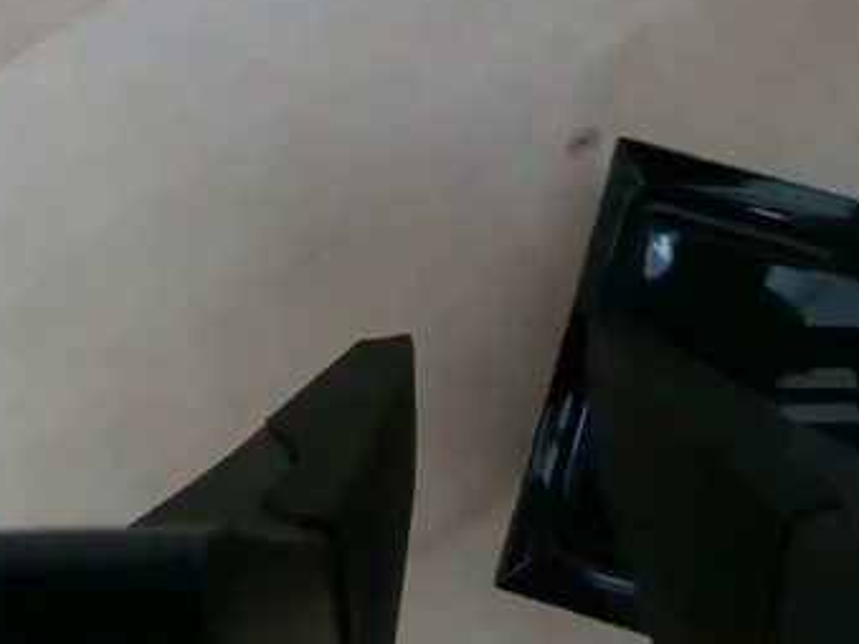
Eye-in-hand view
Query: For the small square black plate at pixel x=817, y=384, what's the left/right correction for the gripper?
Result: 4.2 centimeters right, approximately.
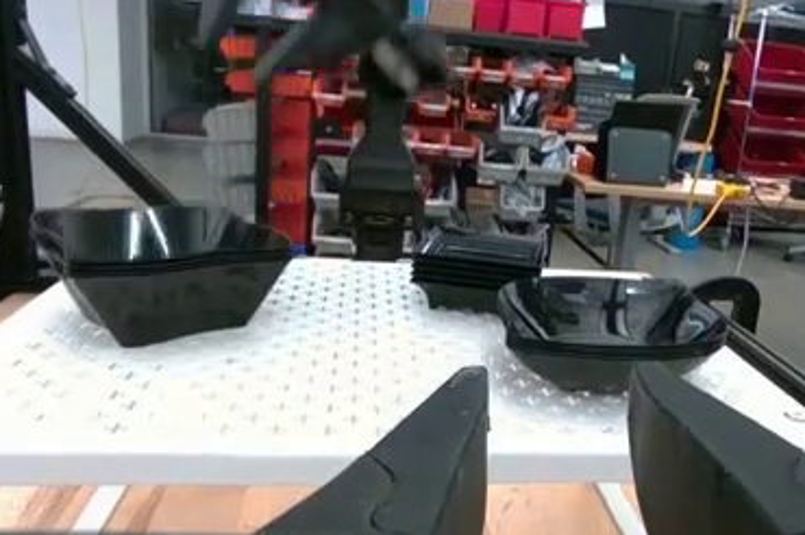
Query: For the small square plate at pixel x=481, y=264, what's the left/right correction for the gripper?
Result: 1.1 centimeters left, approximately.
